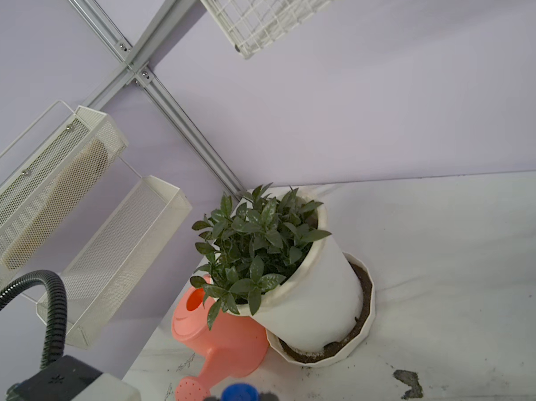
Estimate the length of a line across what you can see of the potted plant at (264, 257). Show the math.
Actual size ≈ 19.9 cm
Opposite edges: (240, 200), (305, 352)
Size in the image = √((305 − 240)² + (352 − 200)²) = 165 px
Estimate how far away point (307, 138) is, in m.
0.531
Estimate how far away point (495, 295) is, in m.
0.298
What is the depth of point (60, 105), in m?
0.572
